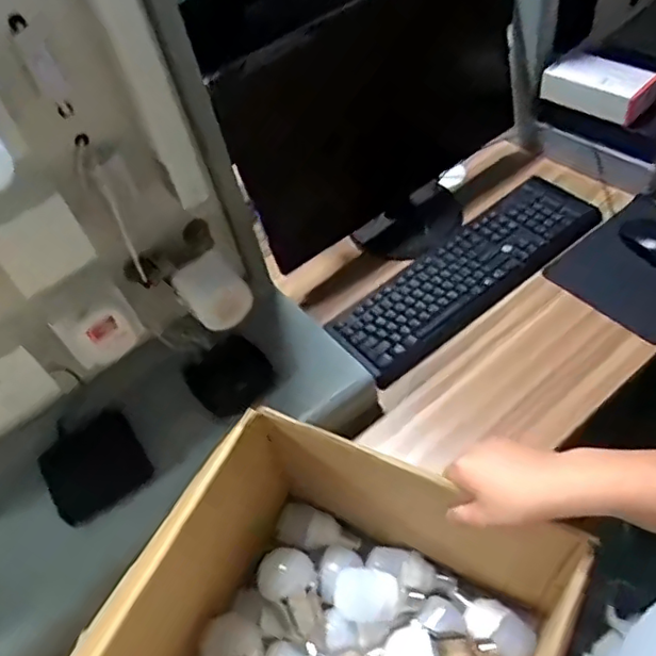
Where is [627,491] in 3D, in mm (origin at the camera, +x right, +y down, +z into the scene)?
(208, 114, 431)

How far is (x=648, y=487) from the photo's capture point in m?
0.423

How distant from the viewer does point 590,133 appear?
3.515 ft

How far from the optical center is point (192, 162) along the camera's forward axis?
2.260ft

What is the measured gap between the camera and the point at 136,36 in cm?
59.3

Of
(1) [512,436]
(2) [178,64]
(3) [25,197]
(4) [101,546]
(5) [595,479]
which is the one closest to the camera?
(5) [595,479]

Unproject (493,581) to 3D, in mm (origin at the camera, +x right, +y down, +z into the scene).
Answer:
(176, 270, 659)

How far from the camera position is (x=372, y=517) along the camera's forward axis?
66.8 cm

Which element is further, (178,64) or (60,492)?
(60,492)

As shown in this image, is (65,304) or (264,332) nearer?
(65,304)

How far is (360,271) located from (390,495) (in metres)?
0.537

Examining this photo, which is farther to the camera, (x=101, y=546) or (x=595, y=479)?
(x=101, y=546)

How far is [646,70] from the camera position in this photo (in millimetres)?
1011

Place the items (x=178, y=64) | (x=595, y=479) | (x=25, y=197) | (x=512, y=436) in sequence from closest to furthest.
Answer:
(x=595, y=479), (x=25, y=197), (x=178, y=64), (x=512, y=436)

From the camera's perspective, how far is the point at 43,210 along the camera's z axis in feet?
2.078

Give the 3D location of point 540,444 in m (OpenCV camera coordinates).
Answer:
(0.291, 0.160, 0.849)

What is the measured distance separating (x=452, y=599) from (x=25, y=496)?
20.46 inches

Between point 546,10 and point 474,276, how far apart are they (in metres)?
0.674

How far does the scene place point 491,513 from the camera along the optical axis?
483 mm

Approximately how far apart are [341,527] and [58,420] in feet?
1.282

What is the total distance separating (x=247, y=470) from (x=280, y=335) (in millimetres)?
203

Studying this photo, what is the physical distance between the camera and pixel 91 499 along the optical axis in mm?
757

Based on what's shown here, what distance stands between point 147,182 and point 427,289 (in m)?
0.456
